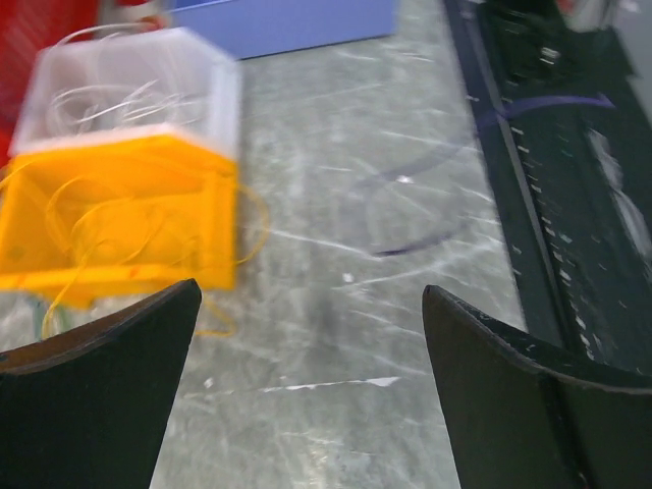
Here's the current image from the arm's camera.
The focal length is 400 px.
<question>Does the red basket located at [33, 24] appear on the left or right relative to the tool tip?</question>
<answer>Easy: left.</answer>
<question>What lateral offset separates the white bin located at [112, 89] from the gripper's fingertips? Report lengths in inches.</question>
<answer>8.2 in left, roughly.</answer>
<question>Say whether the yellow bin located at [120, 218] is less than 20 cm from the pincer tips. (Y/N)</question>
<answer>N</answer>
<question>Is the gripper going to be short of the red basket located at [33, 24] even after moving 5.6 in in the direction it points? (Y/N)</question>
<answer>Y</answer>
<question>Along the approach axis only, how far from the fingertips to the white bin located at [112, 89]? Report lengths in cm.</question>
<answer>28.8 cm or so.</answer>
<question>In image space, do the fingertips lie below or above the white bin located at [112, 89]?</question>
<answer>In the frame, the fingertips are below the white bin located at [112, 89].</answer>
